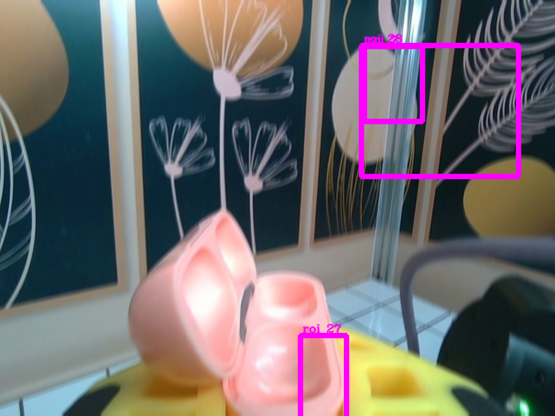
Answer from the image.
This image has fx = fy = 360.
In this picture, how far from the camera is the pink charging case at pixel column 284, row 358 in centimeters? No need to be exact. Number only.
7
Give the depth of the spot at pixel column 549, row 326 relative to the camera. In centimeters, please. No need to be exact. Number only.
14
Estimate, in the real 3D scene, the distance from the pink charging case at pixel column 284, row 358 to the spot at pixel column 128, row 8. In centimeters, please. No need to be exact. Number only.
53
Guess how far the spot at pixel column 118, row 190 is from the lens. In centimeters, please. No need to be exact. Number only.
51
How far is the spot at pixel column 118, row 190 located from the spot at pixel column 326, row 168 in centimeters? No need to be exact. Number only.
41
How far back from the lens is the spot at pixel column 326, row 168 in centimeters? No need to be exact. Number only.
75
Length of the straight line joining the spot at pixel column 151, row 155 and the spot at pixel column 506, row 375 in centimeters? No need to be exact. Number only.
49
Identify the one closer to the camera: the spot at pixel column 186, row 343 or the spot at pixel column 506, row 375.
spot at pixel column 186, row 343
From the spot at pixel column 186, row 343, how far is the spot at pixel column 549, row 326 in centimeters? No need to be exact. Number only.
15
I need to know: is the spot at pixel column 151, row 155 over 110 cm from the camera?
Nope.
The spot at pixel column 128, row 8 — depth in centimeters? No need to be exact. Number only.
47
